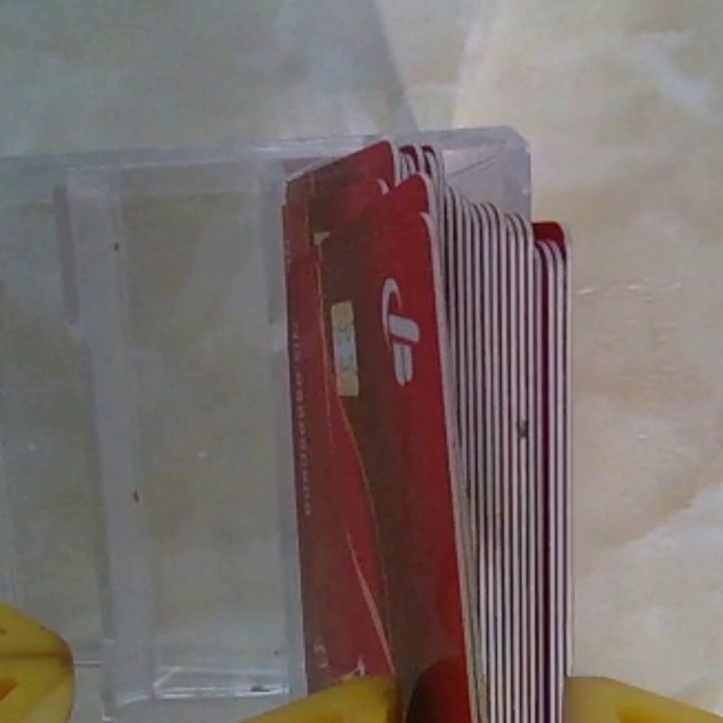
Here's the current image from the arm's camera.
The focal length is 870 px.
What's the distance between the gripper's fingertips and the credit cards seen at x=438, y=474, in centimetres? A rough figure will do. 3 cm
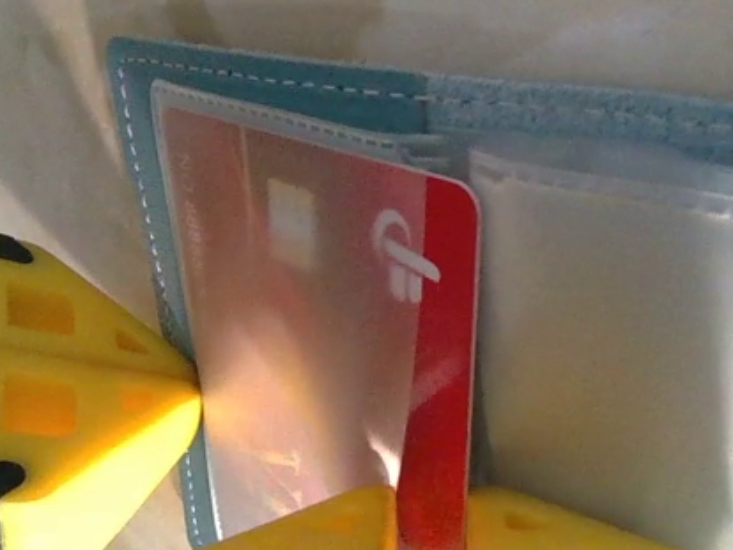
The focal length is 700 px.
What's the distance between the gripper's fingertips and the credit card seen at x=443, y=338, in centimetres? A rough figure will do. 3 cm
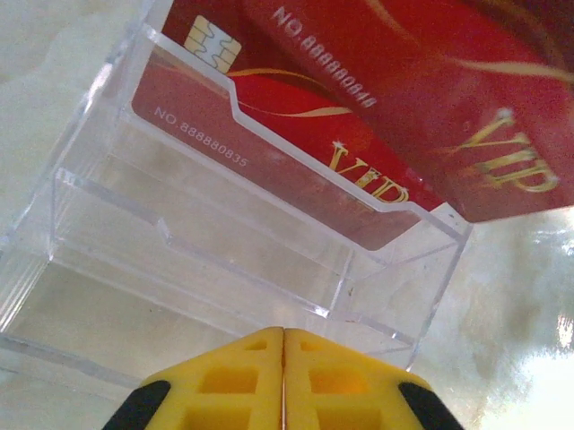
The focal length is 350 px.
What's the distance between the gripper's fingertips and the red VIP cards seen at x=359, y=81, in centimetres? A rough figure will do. 7 cm
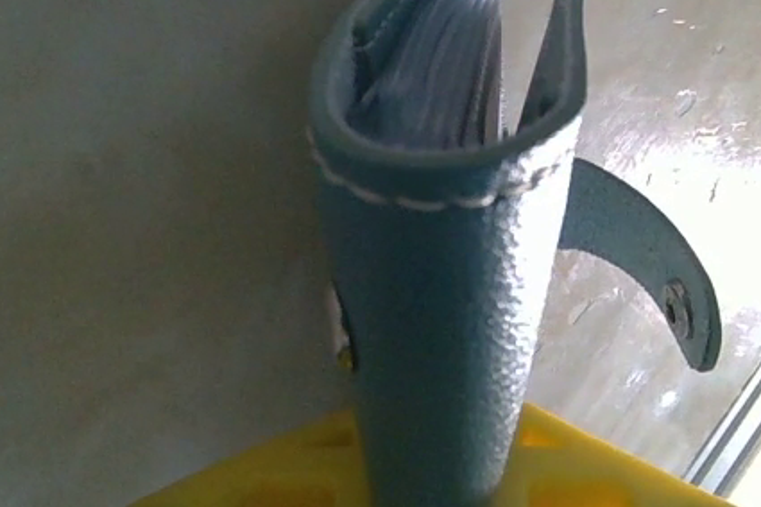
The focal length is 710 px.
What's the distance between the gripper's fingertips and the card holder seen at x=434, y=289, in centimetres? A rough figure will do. 5 cm
